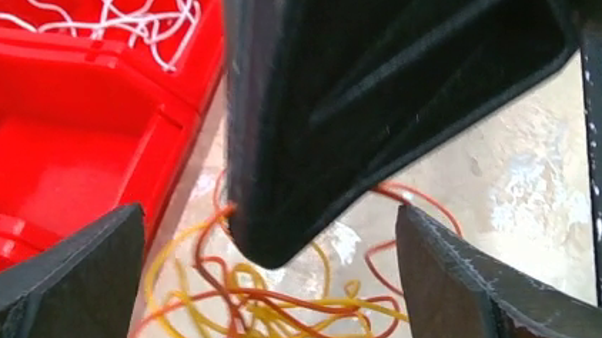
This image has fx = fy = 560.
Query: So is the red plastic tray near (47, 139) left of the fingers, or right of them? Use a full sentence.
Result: The side of the gripper that the red plastic tray near (47, 139) is on is the left.
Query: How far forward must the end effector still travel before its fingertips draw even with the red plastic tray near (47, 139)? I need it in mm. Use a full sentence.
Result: Along the tool axis, the red plastic tray near (47, 139) sits beyond the tool tip by 185 mm.
